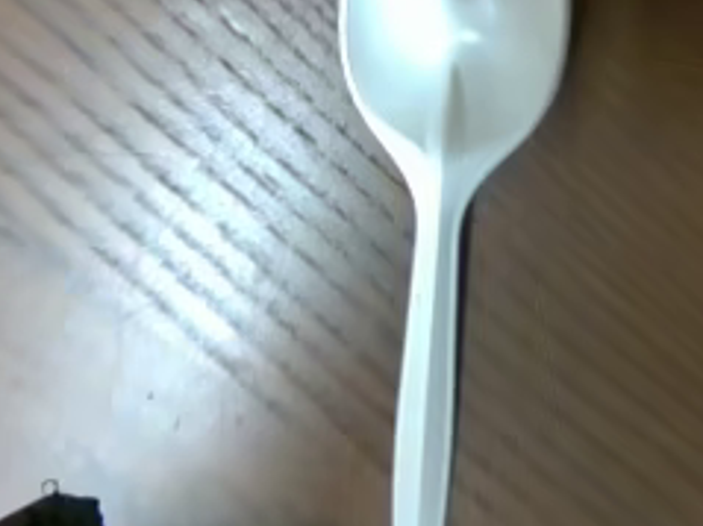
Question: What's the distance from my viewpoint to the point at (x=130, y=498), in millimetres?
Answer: I'd say 222 millimetres.

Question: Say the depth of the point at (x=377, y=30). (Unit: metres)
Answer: Somewhere near 0.158 metres.

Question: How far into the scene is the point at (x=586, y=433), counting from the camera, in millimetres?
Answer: Estimated at 197 millimetres.

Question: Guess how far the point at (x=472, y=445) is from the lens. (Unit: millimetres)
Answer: Estimated at 203 millimetres.

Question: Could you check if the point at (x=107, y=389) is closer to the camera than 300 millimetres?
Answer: yes

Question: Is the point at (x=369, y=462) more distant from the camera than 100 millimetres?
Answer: yes

